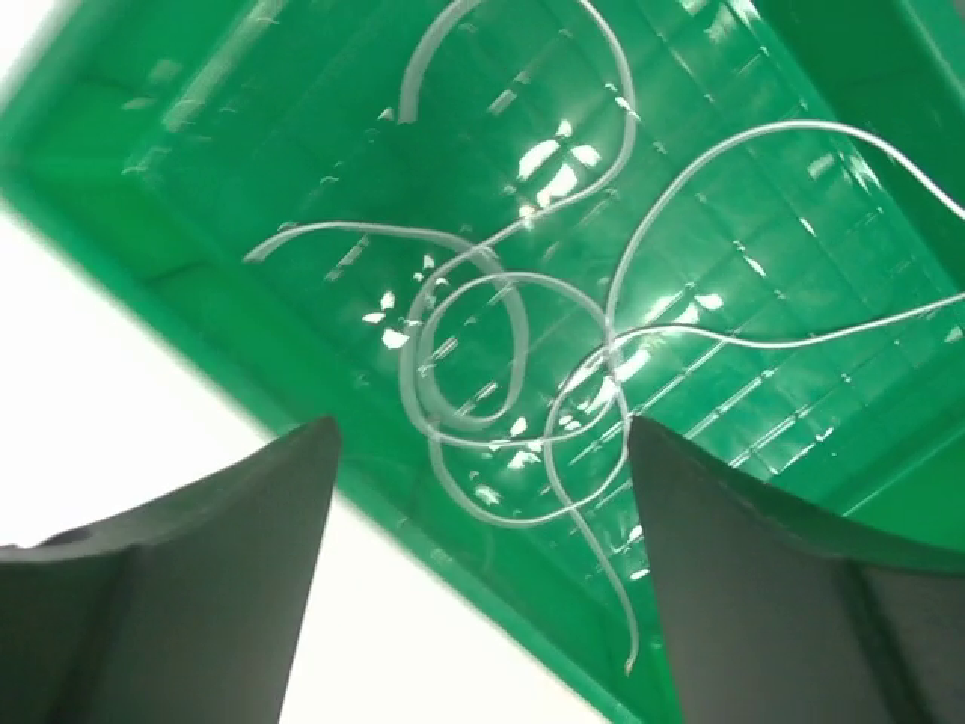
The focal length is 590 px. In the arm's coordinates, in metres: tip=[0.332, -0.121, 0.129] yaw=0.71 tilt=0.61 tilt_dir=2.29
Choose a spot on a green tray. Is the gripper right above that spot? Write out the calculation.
Green tray: at (178, 128)
Where the gripper would land: (483, 339)
Gap right in the image ~ -0.120 m
Gap up in the image ~ 0.087 m
Image right, in the arm's axes = (cos(yaw), sin(yaw)) = (cos(0.71), sin(0.71)) = (0.758, 0.652)
Image up, in the arm's axes = (-sin(yaw), cos(yaw)) = (-0.652, 0.758)
Move = gap right * image right + gap up * image up = -0.120 * (0.758, 0.652) + 0.087 * (-0.652, 0.758) = (-0.148, -0.012) m
Target = tip + move = (0.332, -0.121) + (-0.148, -0.012) = (0.184, -0.133) m
Distance to move = sqrt((-0.148)**2 + (-0.012)**2) = 0.148 m
Lined up (within 0.02 m)? 0.148 >= 0.02, so no
